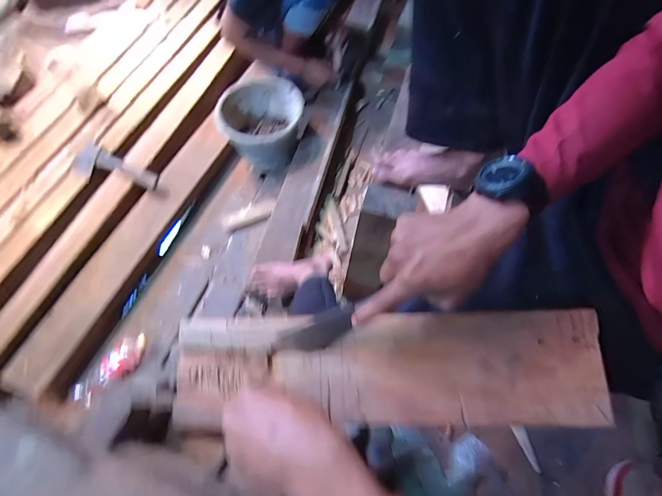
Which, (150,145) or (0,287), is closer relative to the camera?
(0,287)

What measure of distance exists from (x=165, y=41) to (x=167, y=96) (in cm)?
33.1

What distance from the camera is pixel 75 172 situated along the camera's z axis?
0.97 m

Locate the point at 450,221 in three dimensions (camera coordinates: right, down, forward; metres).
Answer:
(0.111, -0.025, 0.304)

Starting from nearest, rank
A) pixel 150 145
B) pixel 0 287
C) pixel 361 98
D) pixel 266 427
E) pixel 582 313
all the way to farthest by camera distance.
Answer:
pixel 266 427, pixel 582 313, pixel 0 287, pixel 150 145, pixel 361 98

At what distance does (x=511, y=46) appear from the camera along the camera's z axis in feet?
1.23

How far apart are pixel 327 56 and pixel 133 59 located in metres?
0.75

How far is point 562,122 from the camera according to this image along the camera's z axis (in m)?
0.30

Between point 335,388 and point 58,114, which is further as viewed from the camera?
point 58,114

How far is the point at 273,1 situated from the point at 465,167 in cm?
86.7

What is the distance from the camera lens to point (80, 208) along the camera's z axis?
986mm

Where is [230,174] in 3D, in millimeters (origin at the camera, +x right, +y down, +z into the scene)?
(-369, -271, 1210)

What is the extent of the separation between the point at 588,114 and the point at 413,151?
38.1cm

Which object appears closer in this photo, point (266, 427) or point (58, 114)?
point (266, 427)

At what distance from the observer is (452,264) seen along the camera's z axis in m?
0.29

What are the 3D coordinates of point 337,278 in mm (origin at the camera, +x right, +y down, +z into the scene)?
(22, 95, 1027)

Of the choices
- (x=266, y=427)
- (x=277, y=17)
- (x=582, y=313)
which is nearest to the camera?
(x=266, y=427)

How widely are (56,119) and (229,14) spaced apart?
26.07 inches

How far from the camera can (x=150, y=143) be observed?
122.0cm

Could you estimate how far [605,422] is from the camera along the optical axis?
0.34 m

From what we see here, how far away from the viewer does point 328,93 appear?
128.1cm

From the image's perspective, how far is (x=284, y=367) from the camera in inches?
15.11

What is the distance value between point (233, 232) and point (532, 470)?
106.6 cm
